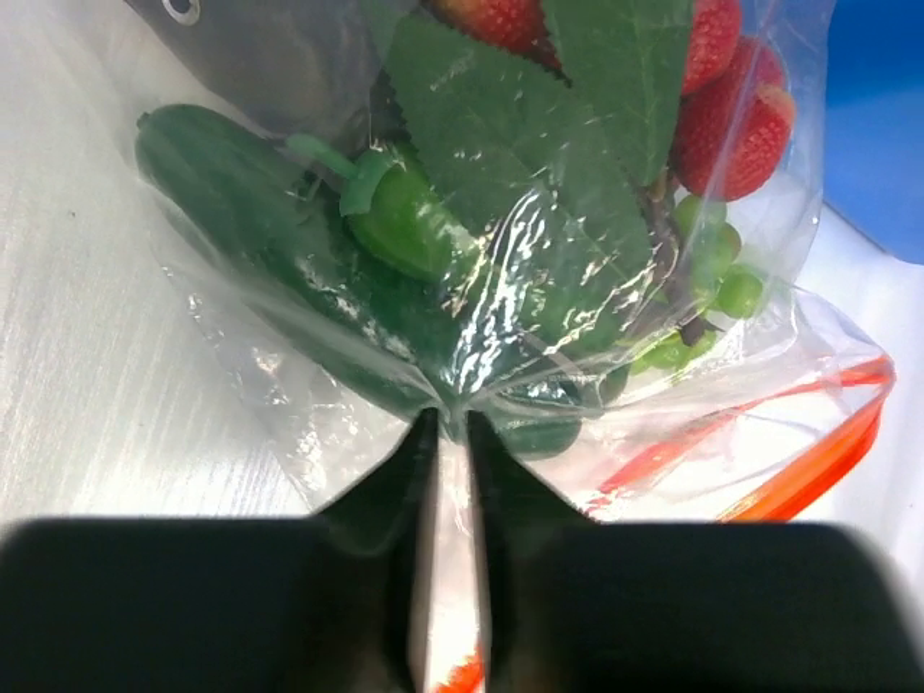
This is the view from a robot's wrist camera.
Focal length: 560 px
In the image, the sideways direction toward the bag at (x=537, y=217) for the gripper is right.
Moving the bag at (x=537, y=217) over to the dark green cucumber at (x=373, y=325) requires a horizontal shift in the frame to the left.
Decreasing the gripper's distance from the thick orange zip strip at (x=823, y=465) requires a lateral move to the right.
In this shot, the vertical image direction of the dark green cucumber at (x=373, y=325) with respect to the thick orange zip strip at (x=823, y=465) is up.
